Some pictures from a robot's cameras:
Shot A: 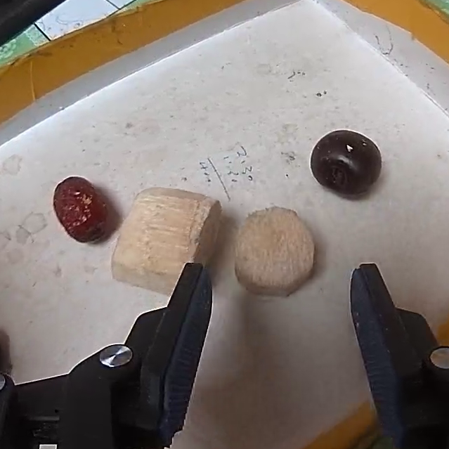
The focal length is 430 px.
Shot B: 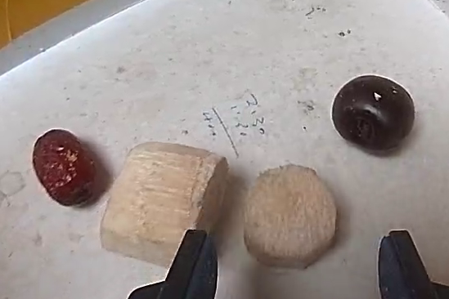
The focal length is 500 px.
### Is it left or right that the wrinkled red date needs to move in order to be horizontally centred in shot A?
Right.

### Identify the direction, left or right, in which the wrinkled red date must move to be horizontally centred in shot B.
Right.

